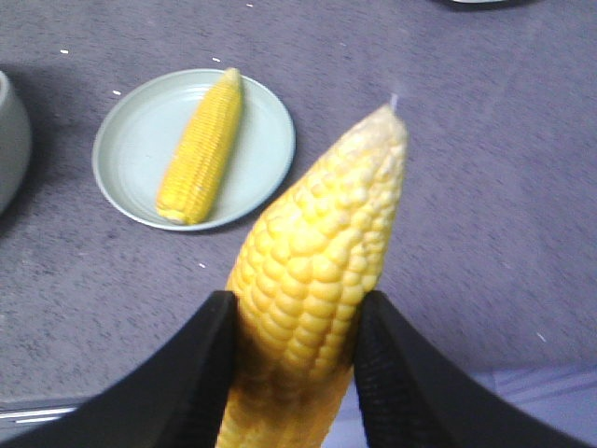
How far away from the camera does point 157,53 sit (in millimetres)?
560

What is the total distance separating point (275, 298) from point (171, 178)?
338 millimetres

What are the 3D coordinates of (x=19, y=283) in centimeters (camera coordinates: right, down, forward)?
(-25.3, 6.6, 42.3)

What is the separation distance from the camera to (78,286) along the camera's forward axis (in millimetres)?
419

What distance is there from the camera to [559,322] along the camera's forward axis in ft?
1.246

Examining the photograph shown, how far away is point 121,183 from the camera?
450 mm

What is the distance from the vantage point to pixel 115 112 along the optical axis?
49.0 cm

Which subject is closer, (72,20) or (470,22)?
(470,22)

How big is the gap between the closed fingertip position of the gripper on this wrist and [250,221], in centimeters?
32.1

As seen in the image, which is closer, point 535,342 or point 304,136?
point 535,342

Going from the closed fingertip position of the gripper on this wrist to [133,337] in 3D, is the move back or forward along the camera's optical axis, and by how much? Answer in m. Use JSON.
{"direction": "forward", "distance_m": 0.273}

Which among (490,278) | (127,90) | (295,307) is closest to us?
(295,307)

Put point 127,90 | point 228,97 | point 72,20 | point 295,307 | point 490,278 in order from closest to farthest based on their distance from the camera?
point 295,307
point 490,278
point 228,97
point 127,90
point 72,20

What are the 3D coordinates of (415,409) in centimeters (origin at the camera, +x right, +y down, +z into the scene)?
(1.8, 3.0, 7.0)

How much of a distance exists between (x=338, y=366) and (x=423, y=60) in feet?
1.597

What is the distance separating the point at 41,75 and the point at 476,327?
1.792 ft

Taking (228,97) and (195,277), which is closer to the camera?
(195,277)

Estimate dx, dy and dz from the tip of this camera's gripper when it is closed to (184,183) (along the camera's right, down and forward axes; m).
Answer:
(-0.103, -0.055, 0.297)

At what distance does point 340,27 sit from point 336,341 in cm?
52.5

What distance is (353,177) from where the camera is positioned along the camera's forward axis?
0.103 meters

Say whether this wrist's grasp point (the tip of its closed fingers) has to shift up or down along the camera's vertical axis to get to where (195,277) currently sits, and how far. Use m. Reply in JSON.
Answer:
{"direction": "down", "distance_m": 0.030}

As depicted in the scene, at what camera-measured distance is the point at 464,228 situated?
425 mm

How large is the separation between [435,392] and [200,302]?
1.155 ft

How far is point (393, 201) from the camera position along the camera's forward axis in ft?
0.348

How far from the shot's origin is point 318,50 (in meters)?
0.548

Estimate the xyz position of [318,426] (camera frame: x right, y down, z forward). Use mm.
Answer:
(5, 56, 121)

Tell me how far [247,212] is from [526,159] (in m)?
0.278
